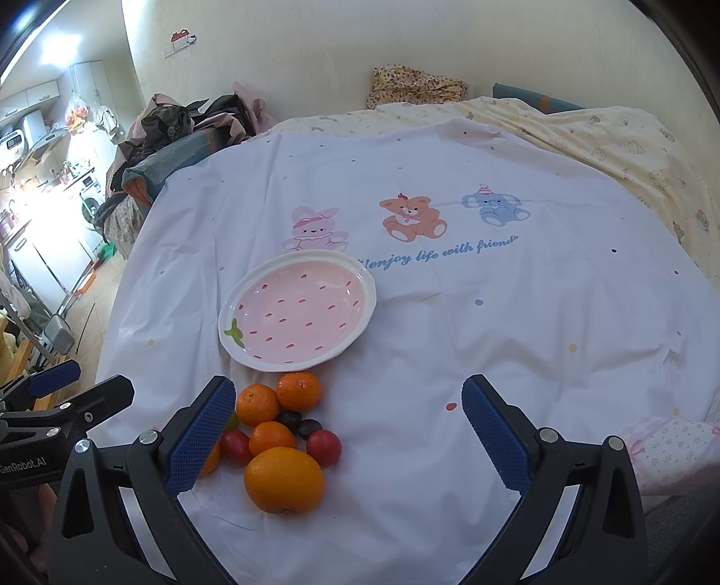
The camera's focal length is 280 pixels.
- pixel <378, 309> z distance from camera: 32.7 centimetres
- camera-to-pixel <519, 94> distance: 87.0 centimetres
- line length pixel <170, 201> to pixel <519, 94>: 149.0 centimetres
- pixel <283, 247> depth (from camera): 44.5 centimetres
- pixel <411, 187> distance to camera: 50.9 centimetres
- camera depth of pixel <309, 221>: 48.4 centimetres
